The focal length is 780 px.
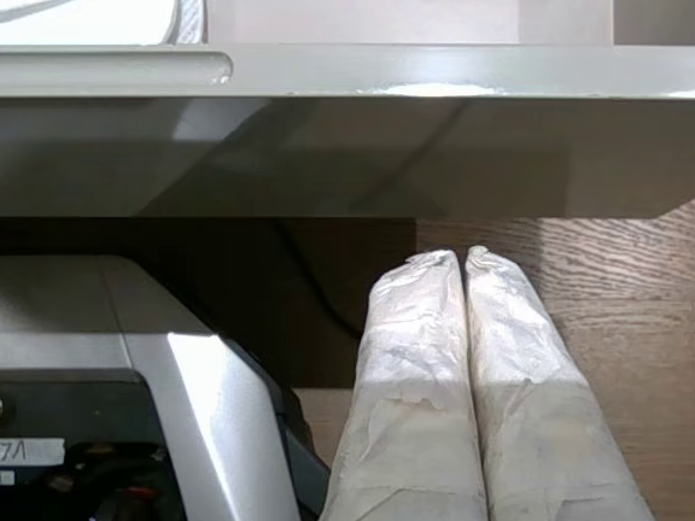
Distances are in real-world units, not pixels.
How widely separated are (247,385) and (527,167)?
1.087 ft

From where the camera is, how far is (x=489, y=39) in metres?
0.466

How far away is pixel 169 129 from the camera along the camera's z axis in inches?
11.88

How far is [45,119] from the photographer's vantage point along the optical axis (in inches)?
11.66

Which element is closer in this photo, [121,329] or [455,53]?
[455,53]

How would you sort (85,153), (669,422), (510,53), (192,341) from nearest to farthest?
(510,53), (85,153), (192,341), (669,422)

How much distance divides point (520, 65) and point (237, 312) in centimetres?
62.7

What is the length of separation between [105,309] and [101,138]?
318 mm

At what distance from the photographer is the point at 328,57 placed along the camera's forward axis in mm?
263

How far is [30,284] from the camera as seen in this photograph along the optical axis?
2.022ft

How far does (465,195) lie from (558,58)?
0.489 ft

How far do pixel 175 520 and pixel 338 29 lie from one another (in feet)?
1.395

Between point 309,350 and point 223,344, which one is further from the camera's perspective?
point 309,350

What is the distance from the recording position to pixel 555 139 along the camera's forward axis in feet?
1.001

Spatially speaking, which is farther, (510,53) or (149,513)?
(149,513)

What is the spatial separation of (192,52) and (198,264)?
23.82 inches

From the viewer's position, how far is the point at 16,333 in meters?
0.612

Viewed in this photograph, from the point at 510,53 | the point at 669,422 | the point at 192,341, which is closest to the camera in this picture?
the point at 510,53

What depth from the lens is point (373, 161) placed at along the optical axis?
1.122ft

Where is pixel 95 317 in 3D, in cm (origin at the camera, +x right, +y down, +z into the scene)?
(-19.2, 4.5, 60.8)

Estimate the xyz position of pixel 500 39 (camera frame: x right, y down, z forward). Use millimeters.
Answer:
(90, -130, 466)

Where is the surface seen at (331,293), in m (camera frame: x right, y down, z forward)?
(-0.017, 0.037, 0.843)

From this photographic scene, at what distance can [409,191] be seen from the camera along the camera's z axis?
15.48 inches
